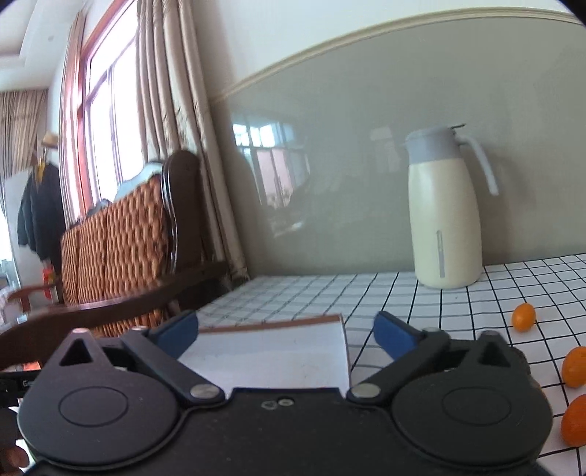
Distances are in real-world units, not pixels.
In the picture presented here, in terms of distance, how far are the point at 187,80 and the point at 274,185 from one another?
1.535 feet

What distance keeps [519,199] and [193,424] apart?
2.058 ft

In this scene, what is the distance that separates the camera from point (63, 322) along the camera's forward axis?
0.357m

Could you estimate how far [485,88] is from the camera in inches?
15.00

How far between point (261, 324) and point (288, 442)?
1.016ft

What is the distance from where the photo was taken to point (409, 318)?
0.360m

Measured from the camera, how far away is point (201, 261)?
29.35 inches

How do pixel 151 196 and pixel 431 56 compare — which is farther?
pixel 151 196

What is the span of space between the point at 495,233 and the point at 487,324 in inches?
10.83

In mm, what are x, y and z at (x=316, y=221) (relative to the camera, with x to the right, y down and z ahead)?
(73, -66, 669)

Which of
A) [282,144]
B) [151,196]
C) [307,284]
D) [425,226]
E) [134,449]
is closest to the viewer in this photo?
[134,449]

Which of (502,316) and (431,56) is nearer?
(502,316)

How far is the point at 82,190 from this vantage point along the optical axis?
156.7 centimetres

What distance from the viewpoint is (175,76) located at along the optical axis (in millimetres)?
703

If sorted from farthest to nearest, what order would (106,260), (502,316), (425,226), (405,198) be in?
1. (106,260)
2. (405,198)
3. (425,226)
4. (502,316)

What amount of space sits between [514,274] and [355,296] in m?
0.315

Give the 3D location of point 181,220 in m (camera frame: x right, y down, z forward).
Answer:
(-0.281, -0.073, 0.695)

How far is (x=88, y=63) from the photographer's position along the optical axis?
1.437 metres

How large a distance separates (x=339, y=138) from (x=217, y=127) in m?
0.397

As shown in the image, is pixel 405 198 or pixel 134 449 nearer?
pixel 134 449

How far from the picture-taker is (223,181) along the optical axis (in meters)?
0.760

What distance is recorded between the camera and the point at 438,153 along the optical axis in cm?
37.6

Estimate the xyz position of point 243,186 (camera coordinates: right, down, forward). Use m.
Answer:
(-0.123, -0.177, 0.761)
